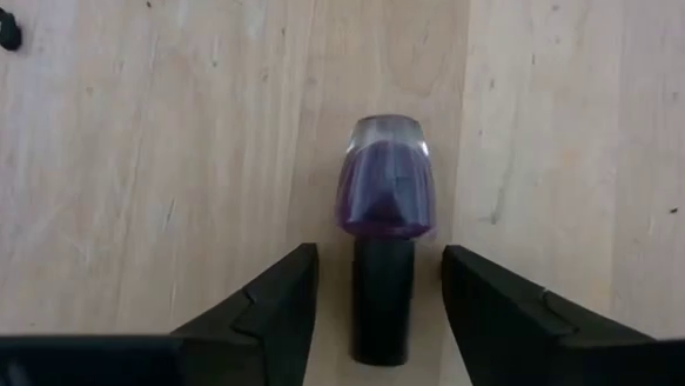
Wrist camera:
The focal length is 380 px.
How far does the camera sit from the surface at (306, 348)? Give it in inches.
3.5 in

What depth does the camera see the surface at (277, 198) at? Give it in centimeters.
10.8 cm

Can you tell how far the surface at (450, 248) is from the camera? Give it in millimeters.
101 mm

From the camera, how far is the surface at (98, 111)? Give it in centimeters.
11.0 cm

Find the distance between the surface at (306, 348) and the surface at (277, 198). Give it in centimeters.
4.1 cm

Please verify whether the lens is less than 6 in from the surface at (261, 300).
yes

